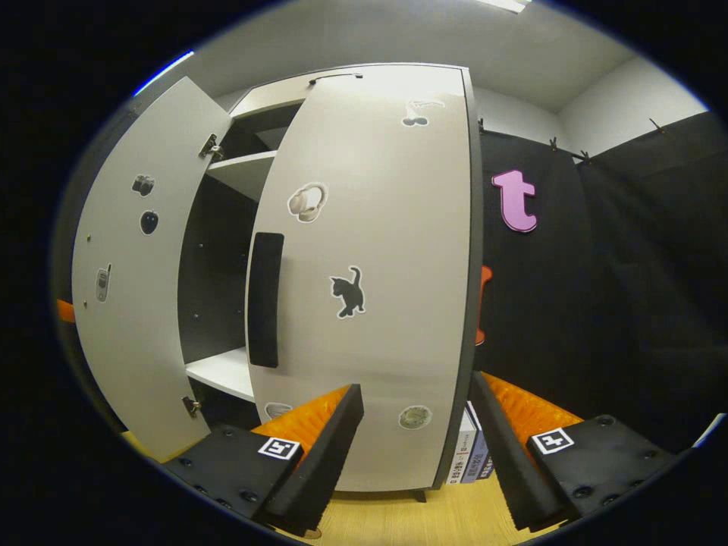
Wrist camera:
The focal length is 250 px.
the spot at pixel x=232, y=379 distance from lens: 373 millimeters
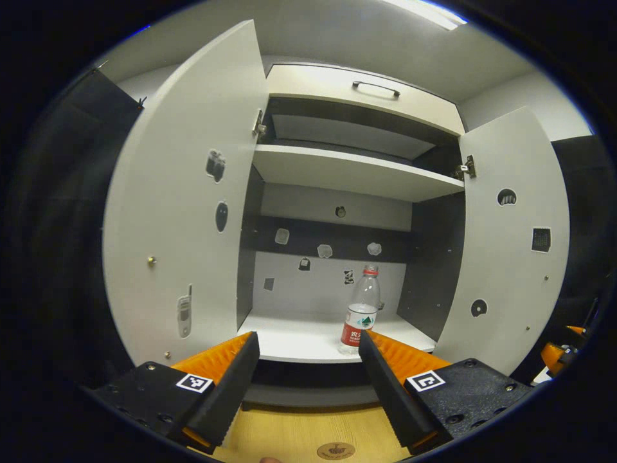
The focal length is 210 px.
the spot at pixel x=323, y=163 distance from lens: 398 millimeters
